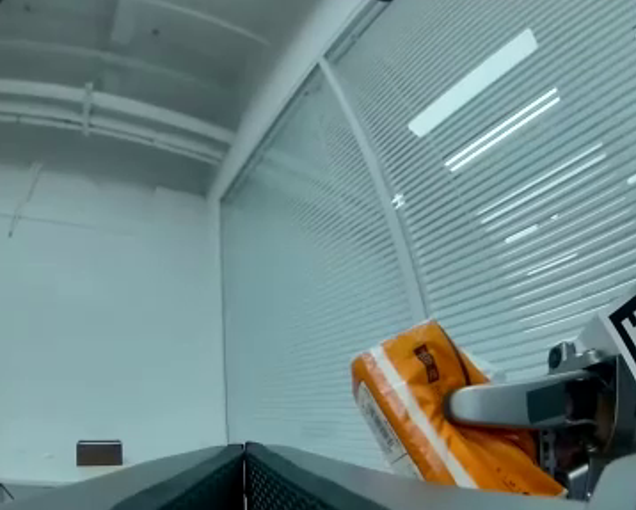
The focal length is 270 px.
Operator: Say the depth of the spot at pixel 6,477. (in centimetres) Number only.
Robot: 43.3
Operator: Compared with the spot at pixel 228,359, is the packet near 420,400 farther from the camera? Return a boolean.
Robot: False
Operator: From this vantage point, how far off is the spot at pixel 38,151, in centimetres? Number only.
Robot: 127.1
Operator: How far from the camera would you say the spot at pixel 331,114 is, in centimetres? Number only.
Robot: 112.3
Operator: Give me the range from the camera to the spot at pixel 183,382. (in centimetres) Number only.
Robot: 135.8
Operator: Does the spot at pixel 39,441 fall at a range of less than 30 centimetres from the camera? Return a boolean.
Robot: False
